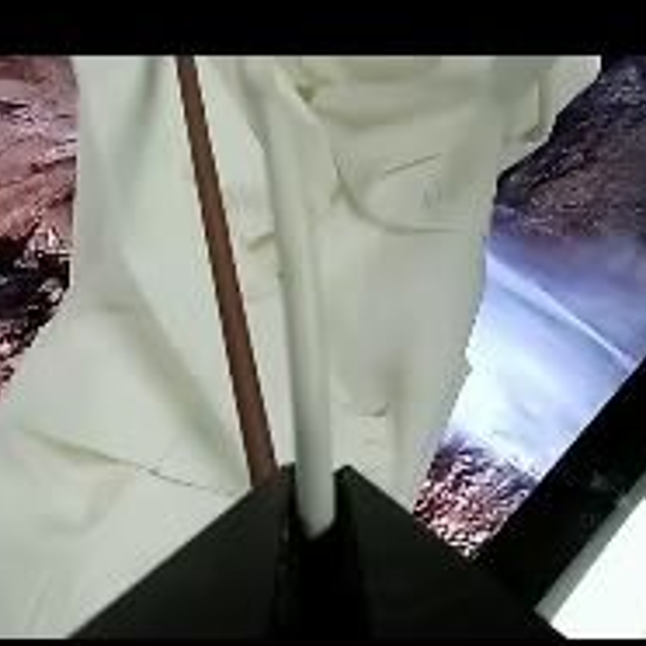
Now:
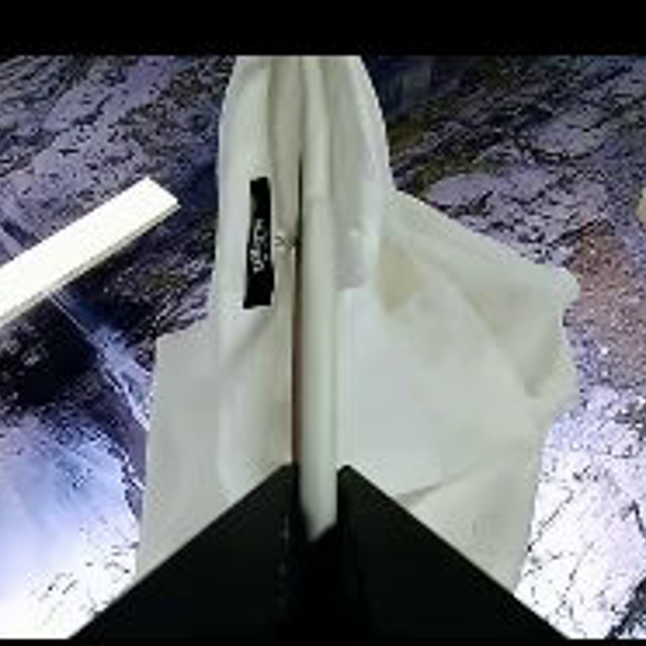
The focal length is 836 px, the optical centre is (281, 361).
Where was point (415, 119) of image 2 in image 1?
out of view
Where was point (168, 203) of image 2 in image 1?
out of view
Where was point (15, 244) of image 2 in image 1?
out of view
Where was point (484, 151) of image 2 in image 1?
out of view
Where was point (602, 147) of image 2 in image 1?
out of view
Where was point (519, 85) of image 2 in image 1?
out of view
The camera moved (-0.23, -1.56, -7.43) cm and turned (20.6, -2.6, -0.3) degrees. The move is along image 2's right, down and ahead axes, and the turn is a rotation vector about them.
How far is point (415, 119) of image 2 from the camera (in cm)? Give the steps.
Same point in image 1: out of view, so can't triangulate
Depth by eye ≈ 77.0 cm
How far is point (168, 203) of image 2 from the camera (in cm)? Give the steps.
Same point in image 1: out of view, so can't triangulate
Depth by eye ≈ 69.7 cm
